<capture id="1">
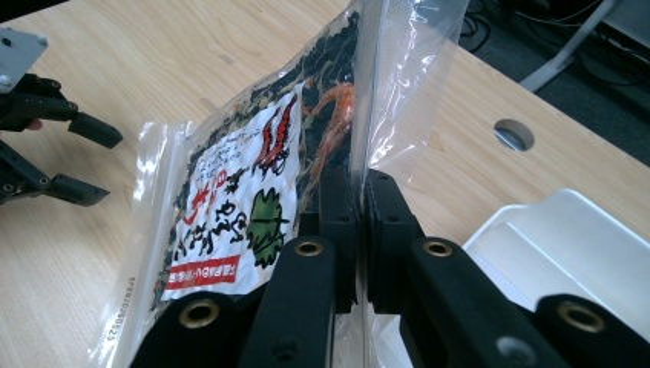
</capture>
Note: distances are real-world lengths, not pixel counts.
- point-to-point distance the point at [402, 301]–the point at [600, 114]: 64.7 inches
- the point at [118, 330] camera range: 10.3 inches
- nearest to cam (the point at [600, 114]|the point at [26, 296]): the point at [26, 296]
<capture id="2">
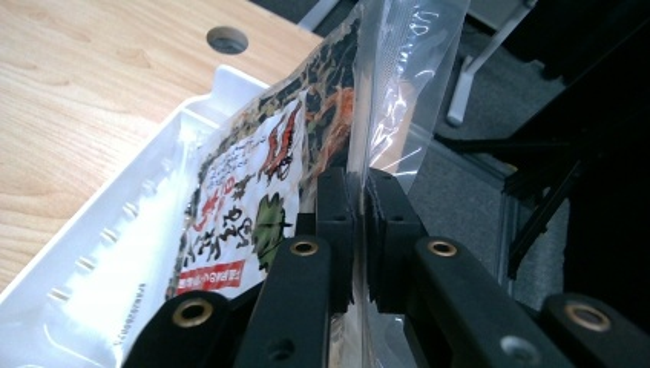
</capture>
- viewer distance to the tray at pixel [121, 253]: 10.3 inches
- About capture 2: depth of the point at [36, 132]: 11.5 inches
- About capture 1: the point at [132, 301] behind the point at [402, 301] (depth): 7.6 inches
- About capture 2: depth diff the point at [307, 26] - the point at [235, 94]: 43.1 inches
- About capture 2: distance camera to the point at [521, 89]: 62.5 inches
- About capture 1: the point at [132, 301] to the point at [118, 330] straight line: 0.9 inches
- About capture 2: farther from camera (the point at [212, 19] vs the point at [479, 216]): the point at [479, 216]
